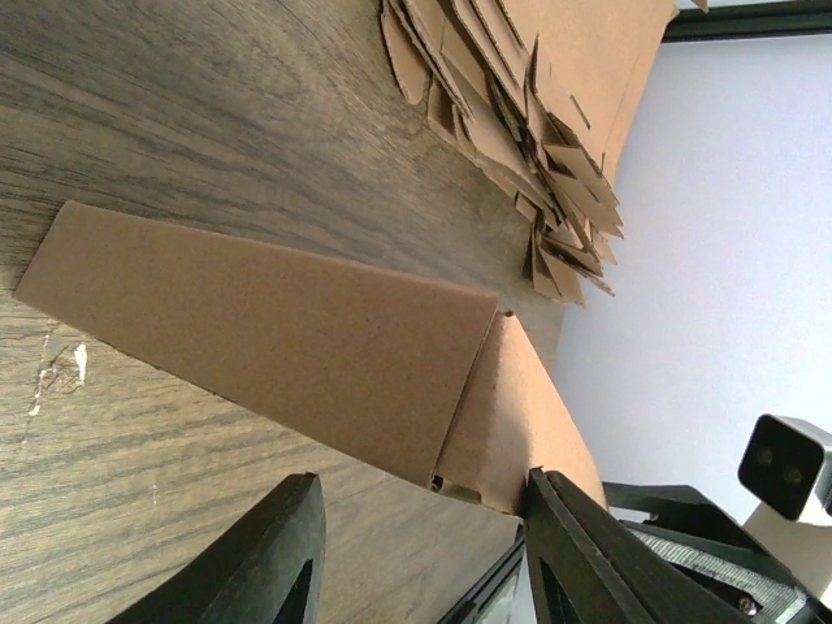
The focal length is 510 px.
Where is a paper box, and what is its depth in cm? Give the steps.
Location: (399, 369)
Opposite edges: (298, 430), (352, 263)
Size in pixels = sqrt((352 - 298)**2 + (430 - 263)**2) = 176 px
True size ~ 3.2 cm
Distance = focal length * true size / size in pixels = 510 * 3.2 / 176 = 9.3 cm
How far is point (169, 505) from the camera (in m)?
0.192
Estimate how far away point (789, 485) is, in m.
0.250
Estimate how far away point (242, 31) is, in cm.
18.1
